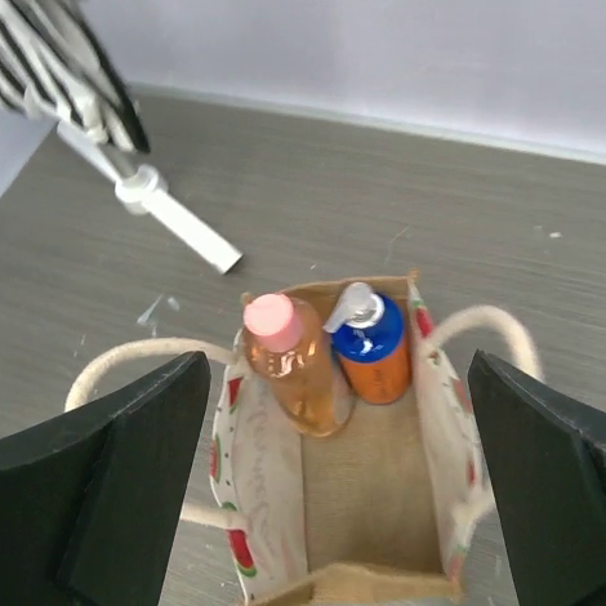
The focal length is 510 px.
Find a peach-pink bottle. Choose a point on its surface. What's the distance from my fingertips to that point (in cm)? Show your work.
Where the fingertips would meet: at (337, 363), depth ≈ 14.9 cm
Peach-pink bottle: at (288, 347), depth ≈ 32.7 cm
Forward = object depth - fingertip depth = 32.7 - 14.9 = 17.8 cm
Right of the fingertips ≈ -3.4 cm
Down from the fingertips ≈ 1.1 cm
Total distance = √(forward² + right² + down²) = √(17.8² + (-3.4)² + 1.1²) = 18.2 cm
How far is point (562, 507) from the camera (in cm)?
8.6
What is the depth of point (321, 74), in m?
0.627
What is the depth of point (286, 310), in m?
0.314
